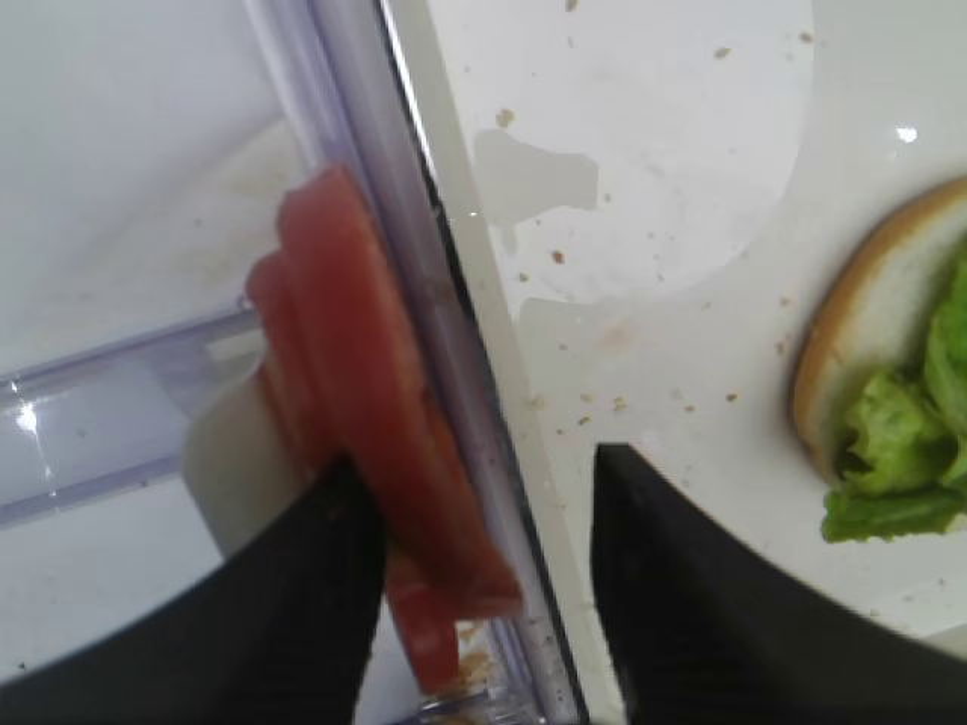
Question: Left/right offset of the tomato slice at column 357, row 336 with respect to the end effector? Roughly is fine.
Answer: From here, 0.02 m left.

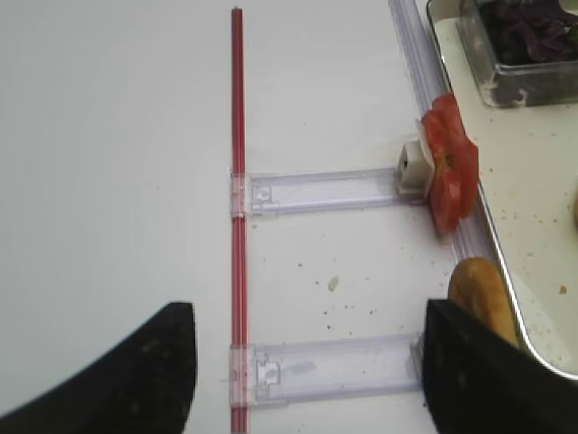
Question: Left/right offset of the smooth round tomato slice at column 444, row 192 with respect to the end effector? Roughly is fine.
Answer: From here, 0.10 m right.

